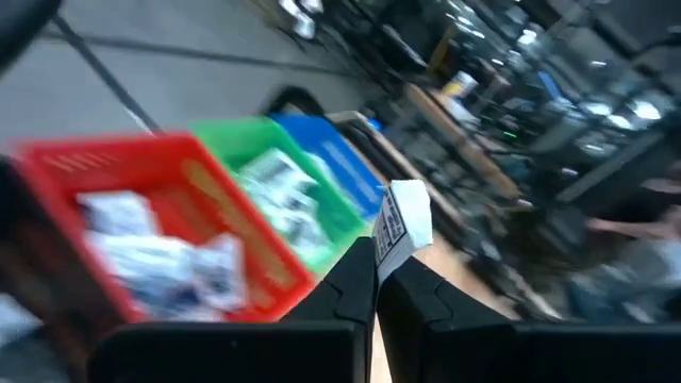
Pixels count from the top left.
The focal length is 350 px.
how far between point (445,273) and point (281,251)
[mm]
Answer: Estimated: 354 mm.
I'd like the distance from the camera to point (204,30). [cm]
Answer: Looks like 273.0 cm.
